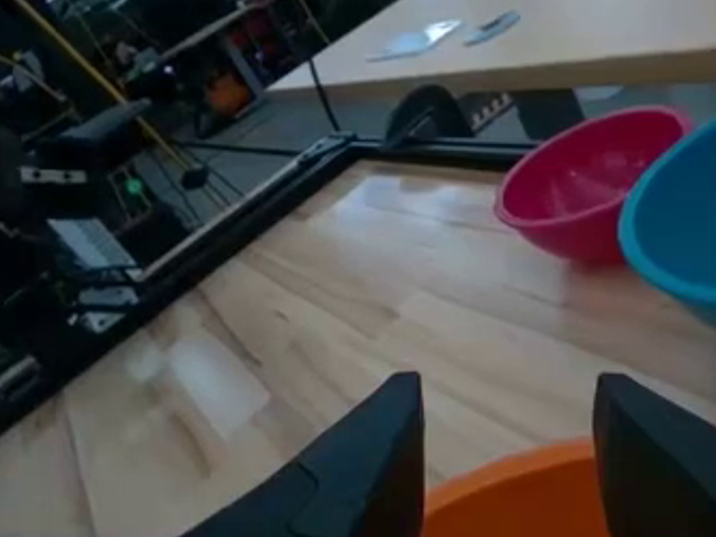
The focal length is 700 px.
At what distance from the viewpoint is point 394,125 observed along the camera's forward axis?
722 mm

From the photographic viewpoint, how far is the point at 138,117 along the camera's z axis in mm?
1228

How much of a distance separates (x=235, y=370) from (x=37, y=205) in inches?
7.63

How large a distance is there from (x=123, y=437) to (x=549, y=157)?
0.376 m

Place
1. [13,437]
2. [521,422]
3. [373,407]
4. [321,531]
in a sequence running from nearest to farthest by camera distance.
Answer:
[321,531] < [373,407] < [521,422] < [13,437]

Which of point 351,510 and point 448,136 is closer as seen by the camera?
point 351,510

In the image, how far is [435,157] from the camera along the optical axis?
2.172 ft

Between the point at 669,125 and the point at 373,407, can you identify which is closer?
the point at 373,407

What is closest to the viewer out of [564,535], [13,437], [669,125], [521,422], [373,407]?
[373,407]

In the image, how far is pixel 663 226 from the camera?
0.288 metres

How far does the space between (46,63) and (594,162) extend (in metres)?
1.419

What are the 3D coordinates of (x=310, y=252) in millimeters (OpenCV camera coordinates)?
(-41, -14, 655)

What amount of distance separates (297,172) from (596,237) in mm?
538

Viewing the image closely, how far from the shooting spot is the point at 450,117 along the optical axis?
2.358 feet

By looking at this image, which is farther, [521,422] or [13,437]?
[13,437]

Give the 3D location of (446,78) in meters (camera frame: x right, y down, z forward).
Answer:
(0.101, -0.213, 0.785)

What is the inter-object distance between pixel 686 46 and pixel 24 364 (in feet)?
2.280

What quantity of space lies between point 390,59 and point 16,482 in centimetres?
71.4

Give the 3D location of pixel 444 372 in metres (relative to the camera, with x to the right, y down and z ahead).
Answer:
(0.048, 0.058, 0.383)

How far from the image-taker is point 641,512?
8.2cm

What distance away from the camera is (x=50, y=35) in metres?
1.486

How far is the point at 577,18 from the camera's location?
67.6 centimetres

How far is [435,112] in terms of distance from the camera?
0.721 metres
